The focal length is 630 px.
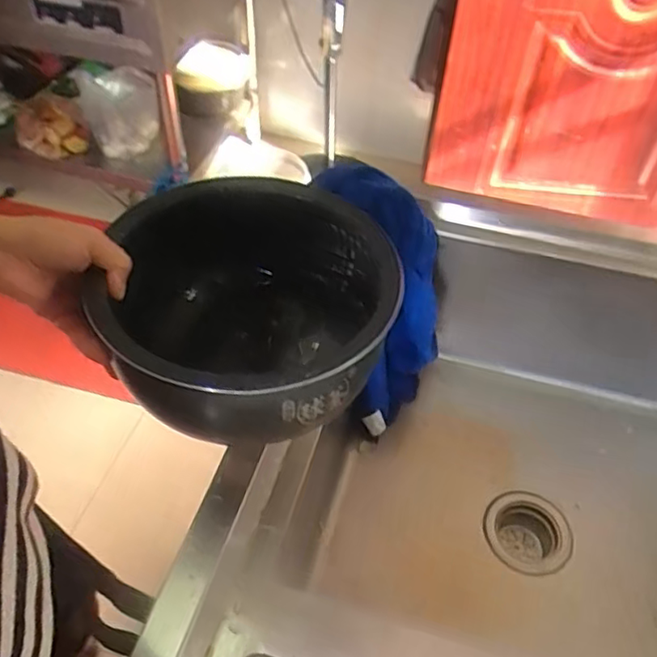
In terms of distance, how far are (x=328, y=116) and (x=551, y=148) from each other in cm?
75.8

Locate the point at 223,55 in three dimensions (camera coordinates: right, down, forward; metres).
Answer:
(-0.347, -0.904, 2.082)

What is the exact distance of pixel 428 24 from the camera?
178.2cm

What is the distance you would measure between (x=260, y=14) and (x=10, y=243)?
1835mm

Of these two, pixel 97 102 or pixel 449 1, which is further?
pixel 97 102

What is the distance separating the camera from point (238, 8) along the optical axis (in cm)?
200.8

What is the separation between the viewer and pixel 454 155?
1.904 m

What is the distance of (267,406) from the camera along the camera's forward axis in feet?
1.429

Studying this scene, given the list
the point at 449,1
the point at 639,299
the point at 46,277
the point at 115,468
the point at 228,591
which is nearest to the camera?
the point at 46,277

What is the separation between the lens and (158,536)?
1342mm

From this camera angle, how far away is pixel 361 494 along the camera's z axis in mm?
912

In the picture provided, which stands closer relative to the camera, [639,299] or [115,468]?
[639,299]

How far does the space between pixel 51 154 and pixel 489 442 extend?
5.327 feet

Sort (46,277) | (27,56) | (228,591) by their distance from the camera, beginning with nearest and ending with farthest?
(46,277) < (228,591) < (27,56)

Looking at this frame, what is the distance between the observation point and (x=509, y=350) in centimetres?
98.1

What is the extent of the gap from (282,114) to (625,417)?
5.320 ft

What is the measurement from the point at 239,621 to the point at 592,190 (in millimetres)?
1756

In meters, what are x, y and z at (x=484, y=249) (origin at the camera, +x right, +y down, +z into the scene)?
(0.212, -0.107, 0.854)

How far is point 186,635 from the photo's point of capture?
49.9 centimetres

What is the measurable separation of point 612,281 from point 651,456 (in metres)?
0.283

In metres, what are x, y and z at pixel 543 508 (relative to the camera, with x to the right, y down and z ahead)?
(0.293, 0.245, 0.857)

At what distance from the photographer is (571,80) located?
1594 mm

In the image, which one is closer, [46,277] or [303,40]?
[46,277]
